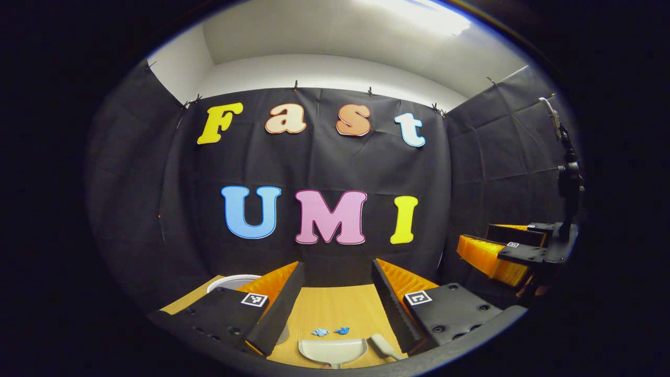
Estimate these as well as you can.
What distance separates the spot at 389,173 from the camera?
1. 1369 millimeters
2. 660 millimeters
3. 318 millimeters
2.
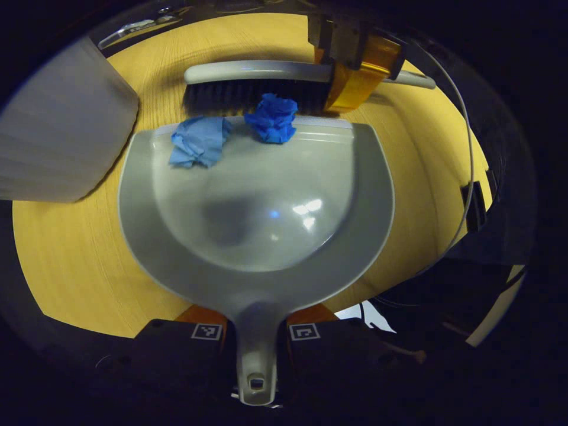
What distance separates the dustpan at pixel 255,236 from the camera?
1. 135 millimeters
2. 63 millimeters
1.
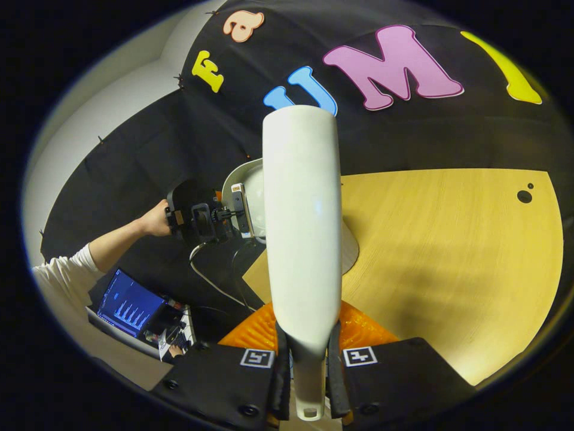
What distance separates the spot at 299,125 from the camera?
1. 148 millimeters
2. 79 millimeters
2.
